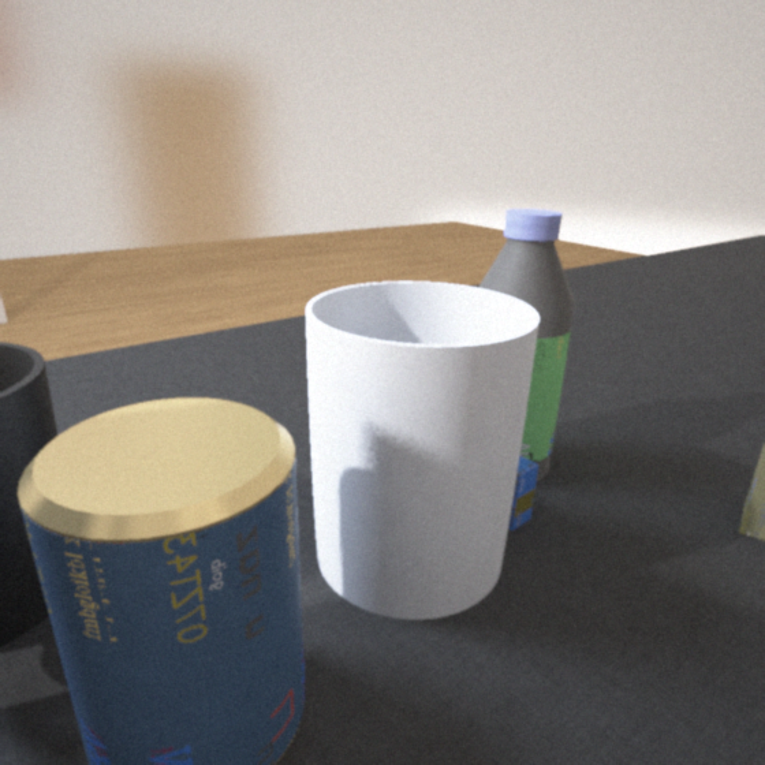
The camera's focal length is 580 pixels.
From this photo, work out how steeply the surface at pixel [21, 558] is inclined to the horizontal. 88°
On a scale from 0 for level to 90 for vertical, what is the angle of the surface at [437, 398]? 90°
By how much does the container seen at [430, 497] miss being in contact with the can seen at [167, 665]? 3.5 cm
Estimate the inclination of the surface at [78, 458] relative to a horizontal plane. 0°
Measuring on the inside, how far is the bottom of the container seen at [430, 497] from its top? 11.9 cm
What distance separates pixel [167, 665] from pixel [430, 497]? 11.0 cm
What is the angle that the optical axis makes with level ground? 23°
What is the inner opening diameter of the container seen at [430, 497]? 9.3 cm
